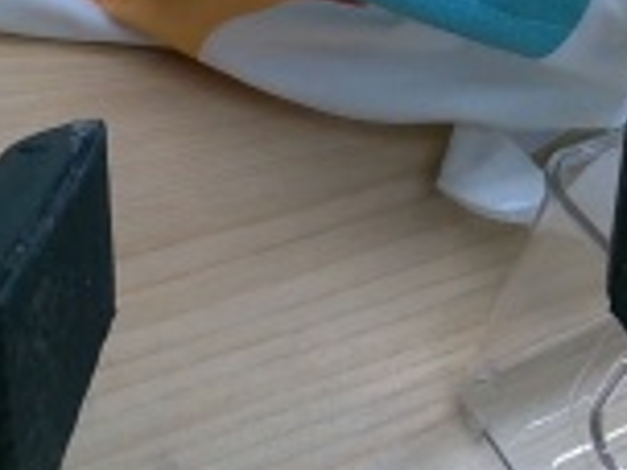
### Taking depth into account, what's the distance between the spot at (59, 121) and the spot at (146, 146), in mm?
29 millimeters

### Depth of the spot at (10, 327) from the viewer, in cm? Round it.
7 centimeters

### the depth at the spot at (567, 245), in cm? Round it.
17 centimeters

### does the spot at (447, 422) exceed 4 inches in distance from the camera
yes

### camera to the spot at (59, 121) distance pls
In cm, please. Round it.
27 centimeters

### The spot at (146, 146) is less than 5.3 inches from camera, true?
no

